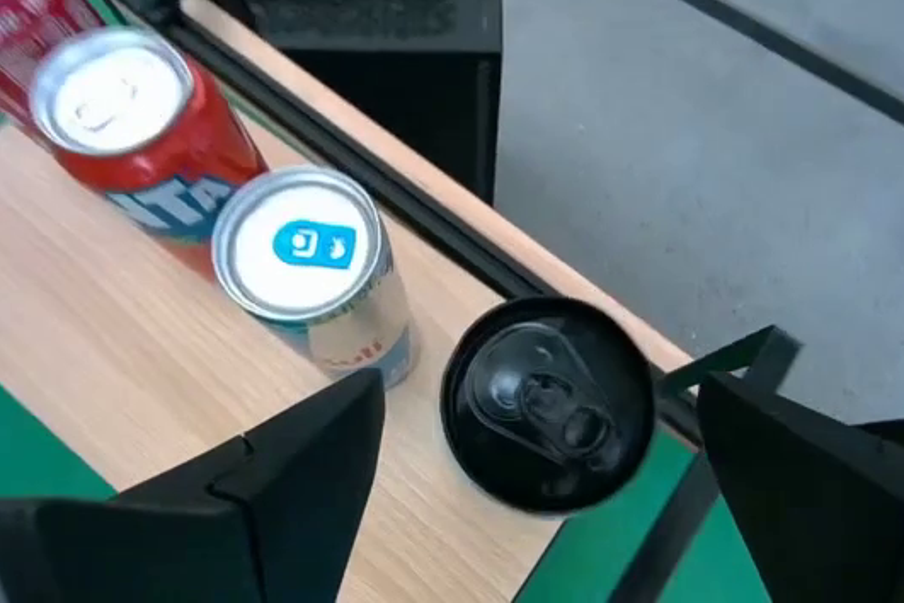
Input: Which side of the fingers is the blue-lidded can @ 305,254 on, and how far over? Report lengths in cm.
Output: 6.8 cm to the left
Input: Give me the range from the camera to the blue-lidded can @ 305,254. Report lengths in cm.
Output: 17.1 cm
